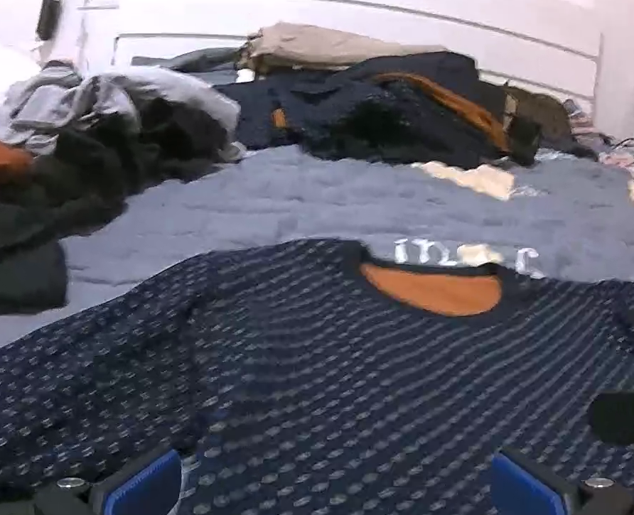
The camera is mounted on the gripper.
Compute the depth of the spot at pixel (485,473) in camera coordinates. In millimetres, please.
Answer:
Seen from the camera, the spot at pixel (485,473) lies at a depth of 290 mm.
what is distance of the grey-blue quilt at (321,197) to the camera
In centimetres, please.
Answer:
In this image, the depth of the grey-blue quilt at (321,197) is roughly 71.3 cm.
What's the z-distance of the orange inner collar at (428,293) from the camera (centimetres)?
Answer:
The orange inner collar at (428,293) sits 49.9 cm from the camera.
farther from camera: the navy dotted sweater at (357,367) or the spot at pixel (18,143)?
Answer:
Ranking the navy dotted sweater at (357,367) and the spot at pixel (18,143) by depth, the farther comes out as the spot at pixel (18,143).
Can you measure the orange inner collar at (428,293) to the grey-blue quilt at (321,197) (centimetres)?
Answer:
The 3D distance between the orange inner collar at (428,293) and the grey-blue quilt at (321,197) comes to 26.2 cm.
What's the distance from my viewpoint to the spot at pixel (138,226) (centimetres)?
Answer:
Relative to the camera, the spot at pixel (138,226) sits at a depth of 56.9 cm.
